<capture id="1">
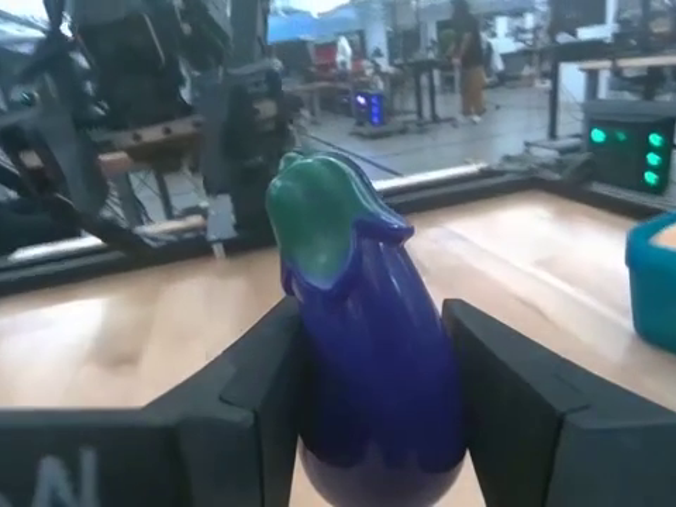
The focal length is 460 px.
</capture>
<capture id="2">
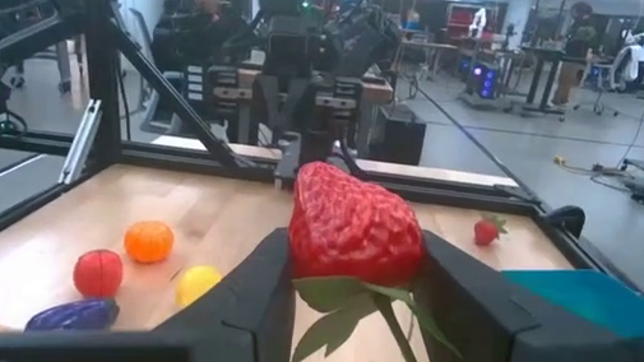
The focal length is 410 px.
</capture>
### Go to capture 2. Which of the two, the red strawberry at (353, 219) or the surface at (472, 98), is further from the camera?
the surface at (472, 98)

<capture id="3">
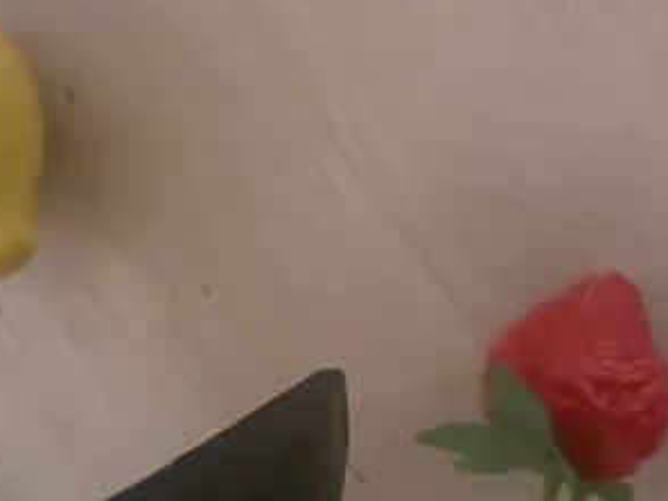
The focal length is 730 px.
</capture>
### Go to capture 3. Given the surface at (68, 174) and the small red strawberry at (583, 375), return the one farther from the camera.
the surface at (68, 174)

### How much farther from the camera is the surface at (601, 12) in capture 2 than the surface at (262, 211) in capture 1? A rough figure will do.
3.8 m

